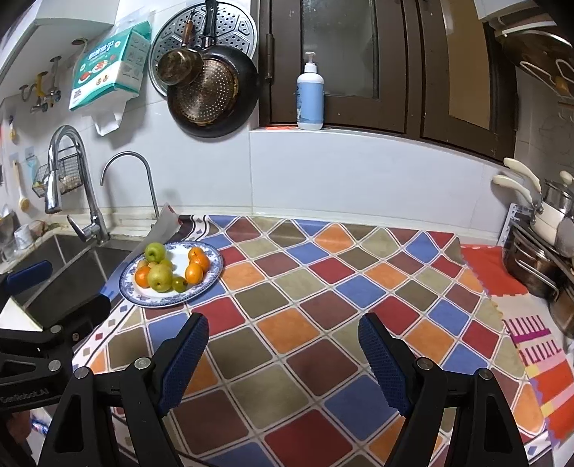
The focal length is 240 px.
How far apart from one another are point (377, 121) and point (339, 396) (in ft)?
1.866

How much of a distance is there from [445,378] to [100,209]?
0.947 meters

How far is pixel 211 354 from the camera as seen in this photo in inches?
10.68

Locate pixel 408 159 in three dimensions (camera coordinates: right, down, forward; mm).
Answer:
(277, -173, 472)

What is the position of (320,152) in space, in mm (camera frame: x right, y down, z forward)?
(75, -181, 498)

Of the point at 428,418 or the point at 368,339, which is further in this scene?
the point at 368,339

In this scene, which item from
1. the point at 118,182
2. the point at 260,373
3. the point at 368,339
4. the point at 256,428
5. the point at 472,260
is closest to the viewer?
the point at 368,339

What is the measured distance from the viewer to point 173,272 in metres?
0.430

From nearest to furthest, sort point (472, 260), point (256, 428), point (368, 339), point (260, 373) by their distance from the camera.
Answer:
point (368, 339) → point (256, 428) → point (260, 373) → point (472, 260)

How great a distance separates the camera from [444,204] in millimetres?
499

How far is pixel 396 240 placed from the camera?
0.513 metres

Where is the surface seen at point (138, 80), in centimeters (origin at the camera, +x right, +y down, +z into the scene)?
(-37.0, -39.6, 41.6)

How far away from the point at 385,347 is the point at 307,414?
194mm

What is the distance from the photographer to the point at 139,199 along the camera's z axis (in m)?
0.618

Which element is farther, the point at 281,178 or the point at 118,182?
the point at 118,182

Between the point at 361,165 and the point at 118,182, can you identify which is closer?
the point at 361,165

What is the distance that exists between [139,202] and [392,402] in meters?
0.763

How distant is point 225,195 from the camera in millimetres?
577

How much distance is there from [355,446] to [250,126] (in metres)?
0.591

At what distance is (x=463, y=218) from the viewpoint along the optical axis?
19.80 inches

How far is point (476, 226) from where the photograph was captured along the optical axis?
503 millimetres

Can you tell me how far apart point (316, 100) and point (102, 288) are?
0.622m

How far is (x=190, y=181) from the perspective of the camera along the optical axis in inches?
22.48
